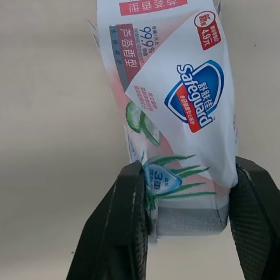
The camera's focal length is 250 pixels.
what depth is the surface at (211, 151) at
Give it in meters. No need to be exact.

I'd estimate 0.08m.

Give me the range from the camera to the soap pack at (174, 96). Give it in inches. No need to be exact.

3in from the camera.

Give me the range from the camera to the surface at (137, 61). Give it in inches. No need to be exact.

The surface at (137, 61) sits about 4in away.

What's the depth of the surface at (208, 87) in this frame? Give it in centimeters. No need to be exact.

Roughly 8cm from the viewpoint.

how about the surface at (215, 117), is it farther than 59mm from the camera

yes

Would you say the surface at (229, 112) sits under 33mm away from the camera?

no

